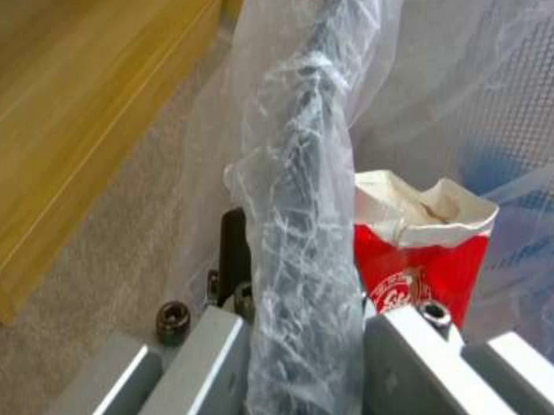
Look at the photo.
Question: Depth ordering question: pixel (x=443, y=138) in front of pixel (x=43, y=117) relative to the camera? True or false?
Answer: True.

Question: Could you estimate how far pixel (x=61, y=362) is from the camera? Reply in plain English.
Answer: Pixel (x=61, y=362) appears at a camera distance of 0.468 meters.

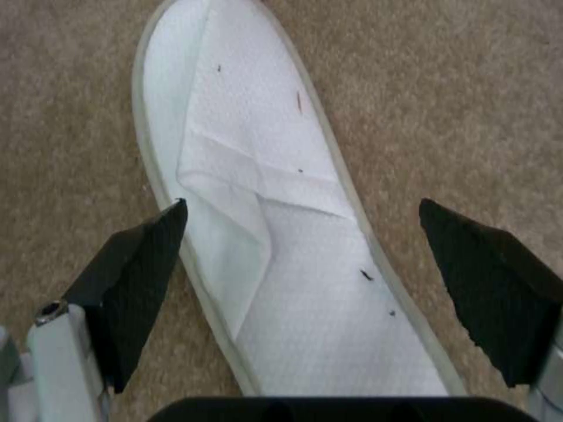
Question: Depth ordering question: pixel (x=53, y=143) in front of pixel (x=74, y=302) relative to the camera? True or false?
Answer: False.

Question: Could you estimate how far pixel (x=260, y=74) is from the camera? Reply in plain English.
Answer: Pixel (x=260, y=74) appears at a camera distance of 0.180 meters.

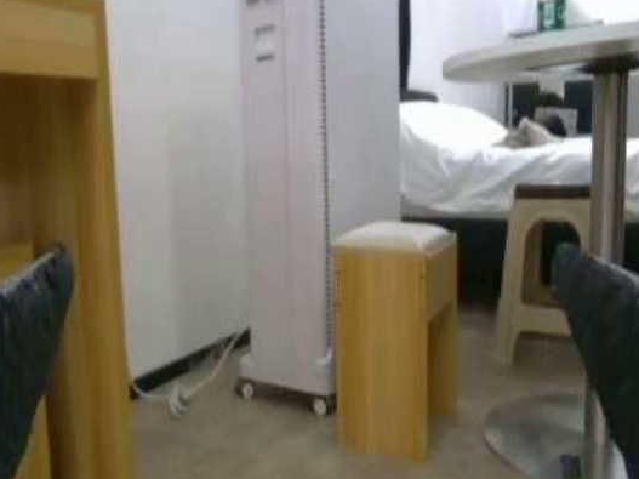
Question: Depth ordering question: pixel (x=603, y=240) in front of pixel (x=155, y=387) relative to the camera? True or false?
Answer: True.

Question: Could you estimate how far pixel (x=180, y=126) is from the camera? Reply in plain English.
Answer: Pixel (x=180, y=126) appears at a camera distance of 2.035 meters.

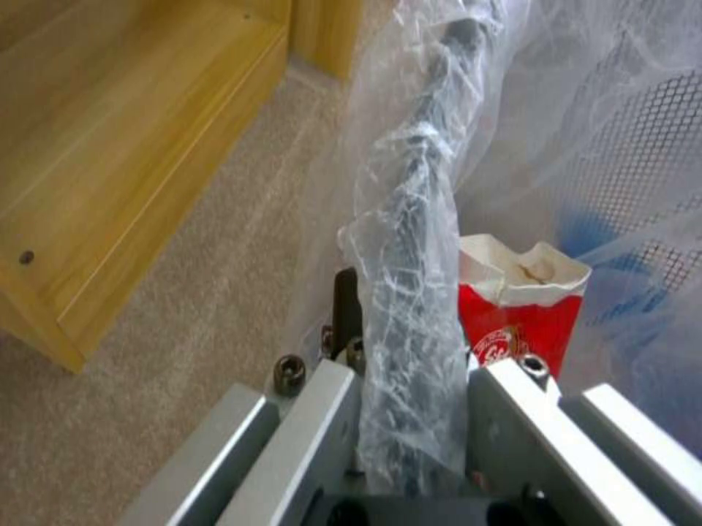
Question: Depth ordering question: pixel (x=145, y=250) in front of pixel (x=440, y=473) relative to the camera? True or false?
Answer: False.

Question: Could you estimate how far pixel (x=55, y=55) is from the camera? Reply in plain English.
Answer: Pixel (x=55, y=55) appears at a camera distance of 0.539 meters.

